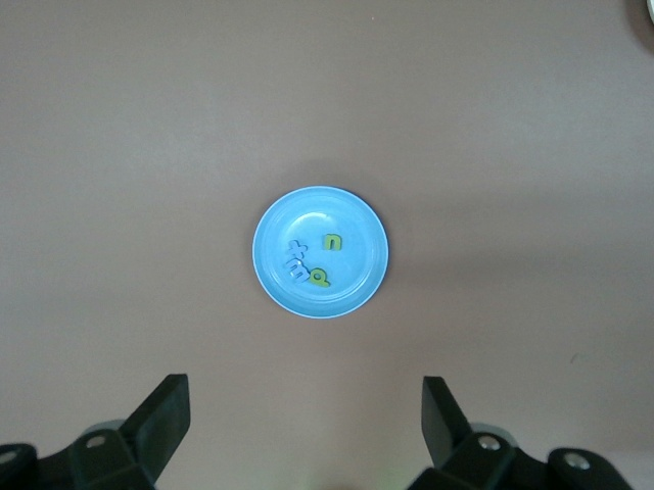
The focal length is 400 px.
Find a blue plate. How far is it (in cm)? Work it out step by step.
Position in the image: (321, 244)
Opposite edges: (252, 252), (387, 252)
Apparent span = 387 - 252 = 135 px
True span ≈ 19.9 cm
Depth = focal length · true span / apparent span = 400 · 19.9 / 135 = 59.0 cm
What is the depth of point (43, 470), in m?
0.101
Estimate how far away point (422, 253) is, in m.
0.602
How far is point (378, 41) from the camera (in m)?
0.548
